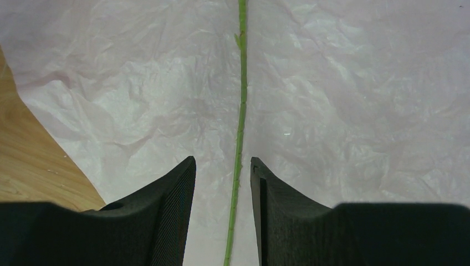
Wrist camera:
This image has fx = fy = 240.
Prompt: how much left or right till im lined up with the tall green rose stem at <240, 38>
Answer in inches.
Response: 0.5 inches right

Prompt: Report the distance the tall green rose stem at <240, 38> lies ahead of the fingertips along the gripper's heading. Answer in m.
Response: 0.134 meters

